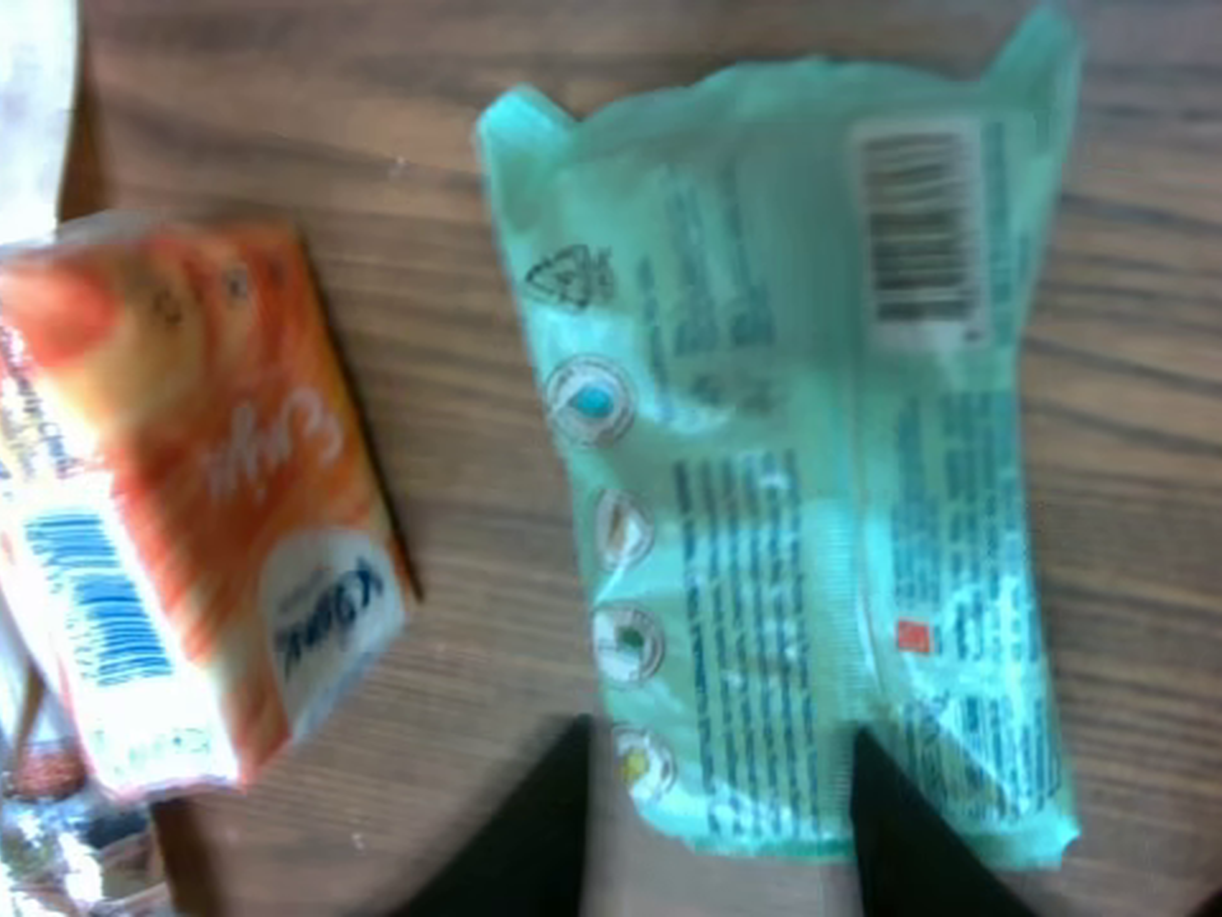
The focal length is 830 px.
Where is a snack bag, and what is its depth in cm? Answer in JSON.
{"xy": [772, 233], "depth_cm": 10.2}
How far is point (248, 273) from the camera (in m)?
0.12
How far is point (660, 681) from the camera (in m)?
0.12
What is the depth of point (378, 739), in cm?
17.4
